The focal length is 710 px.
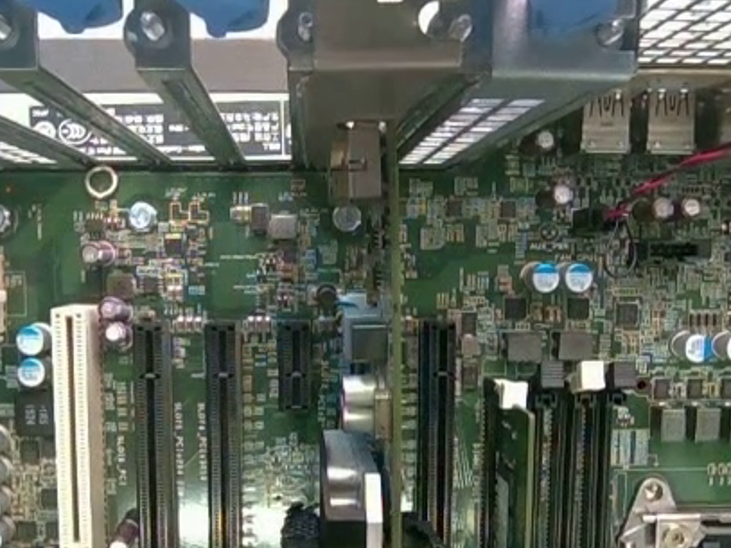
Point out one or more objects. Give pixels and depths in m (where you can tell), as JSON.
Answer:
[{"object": "gpu", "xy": [356, 505]}, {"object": "motherboard", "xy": [250, 236], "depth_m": 0.203}]

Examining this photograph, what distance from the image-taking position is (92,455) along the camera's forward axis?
0.193 meters

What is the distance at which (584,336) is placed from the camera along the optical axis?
0.211 metres

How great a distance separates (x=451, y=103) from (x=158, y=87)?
4.6 cm

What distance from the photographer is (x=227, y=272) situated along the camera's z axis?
202mm

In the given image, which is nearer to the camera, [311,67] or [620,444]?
[311,67]

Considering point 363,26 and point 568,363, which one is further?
point 568,363

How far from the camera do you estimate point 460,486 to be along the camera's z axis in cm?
21.0

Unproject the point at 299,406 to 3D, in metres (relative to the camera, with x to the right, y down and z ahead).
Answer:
(-0.019, 0.039, 0.203)

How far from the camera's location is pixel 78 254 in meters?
0.199

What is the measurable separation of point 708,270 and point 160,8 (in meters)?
0.181

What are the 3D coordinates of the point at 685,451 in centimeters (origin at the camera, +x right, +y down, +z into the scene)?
(9.6, 5.4, 21.6)

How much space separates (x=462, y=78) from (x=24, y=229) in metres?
0.146

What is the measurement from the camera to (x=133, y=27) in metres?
0.092

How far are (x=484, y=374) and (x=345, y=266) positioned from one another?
0.052m

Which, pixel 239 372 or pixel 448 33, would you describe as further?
pixel 239 372

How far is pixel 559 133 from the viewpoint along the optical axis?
203mm

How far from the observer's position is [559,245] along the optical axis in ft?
0.693
